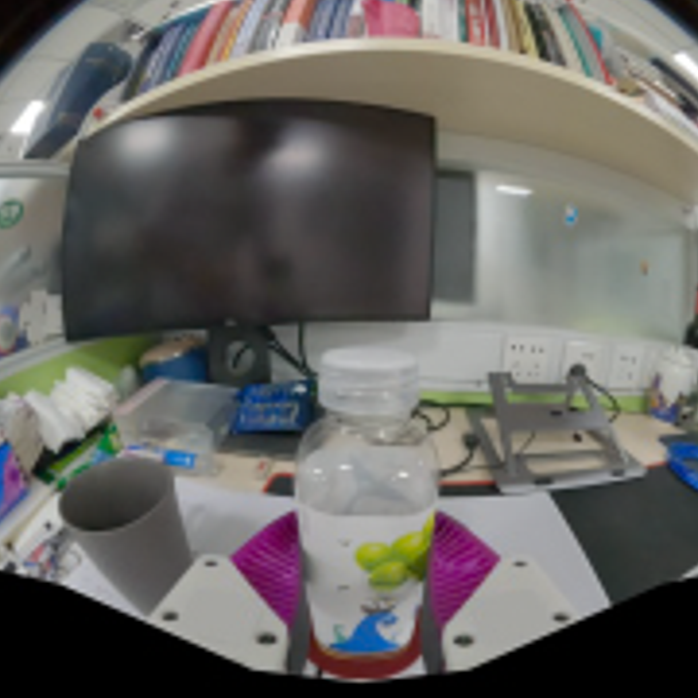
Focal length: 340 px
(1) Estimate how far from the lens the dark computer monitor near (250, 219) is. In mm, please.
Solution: ~408 mm
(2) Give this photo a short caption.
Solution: Gripper holding a bottle at a cluttered desk
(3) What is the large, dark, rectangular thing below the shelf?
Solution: It is a computer monitor with a blank screen.
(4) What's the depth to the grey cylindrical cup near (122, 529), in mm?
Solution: ~119 mm
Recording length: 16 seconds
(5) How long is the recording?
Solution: 16 seconds
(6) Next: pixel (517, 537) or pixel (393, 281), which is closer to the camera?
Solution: pixel (517, 537)
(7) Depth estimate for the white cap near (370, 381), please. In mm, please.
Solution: ~99 mm
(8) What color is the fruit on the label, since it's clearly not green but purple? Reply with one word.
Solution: Green
